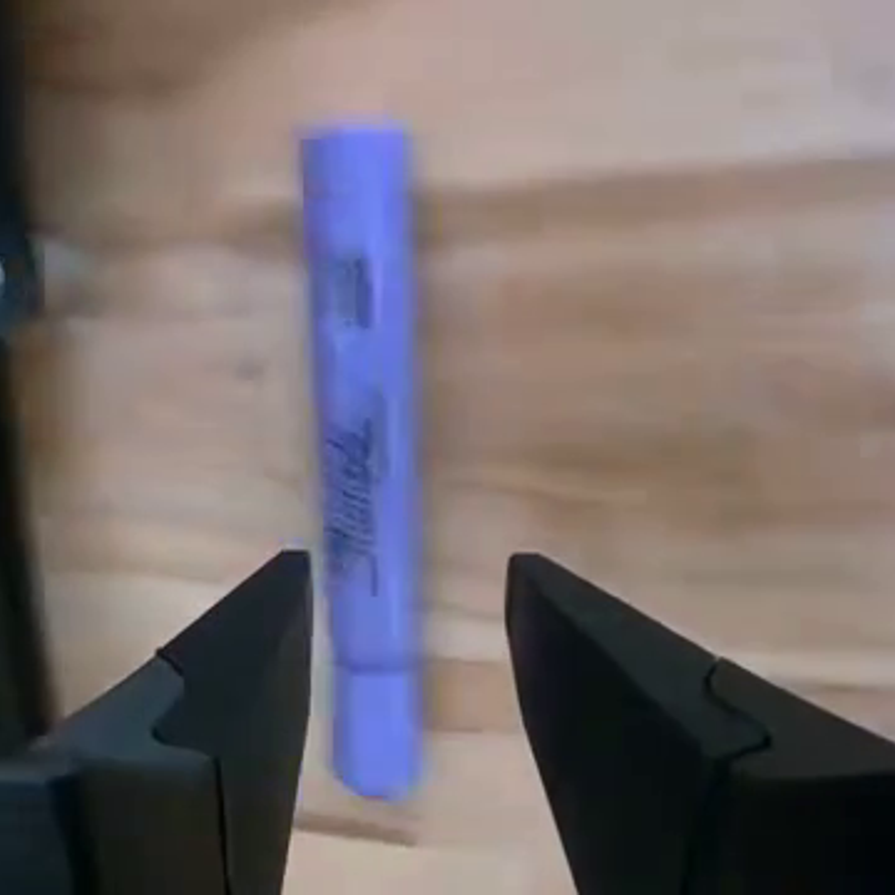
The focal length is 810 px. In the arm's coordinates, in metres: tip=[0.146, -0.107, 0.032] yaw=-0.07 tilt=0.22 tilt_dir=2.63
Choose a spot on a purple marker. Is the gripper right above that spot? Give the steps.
Purple marker: pixel (364, 498)
Going straight down, the gripper lands at: (449, 505)
Gap right in the image: about -0.013 m
Gap up in the image: about 0.004 m
Image right, in the arm's axes = (cos(yaw), sin(yaw)) = (cos(-0.07), sin(-0.07)) = (0.998, -0.070)
Image up, in the arm's axes = (-sin(yaw), cos(yaw)) = (0.070, 0.998)
Move = gap right * image right + gap up * image up = -0.013 * (0.998, -0.070) + 0.004 * (0.070, 0.998) = (-0.013, 0.005) m
Target = tip + move = (0.146, -0.107) + (-0.013, 0.005) = (0.133, -0.102) m
Distance to move = sqrt((-0.013)^2 + 0.005^2) = 0.014 m
Lined up (within 0.02 m)? 0.014 < 0.02, so yes
